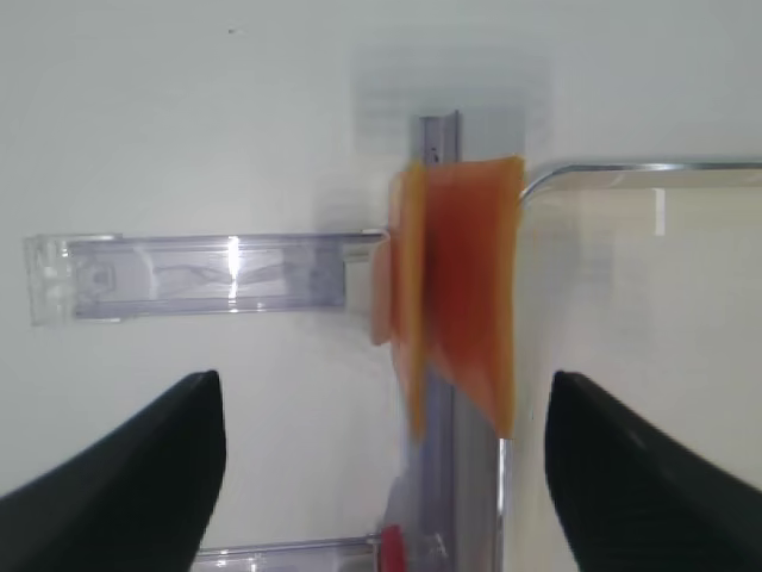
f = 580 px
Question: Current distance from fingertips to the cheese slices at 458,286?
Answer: 8.9cm

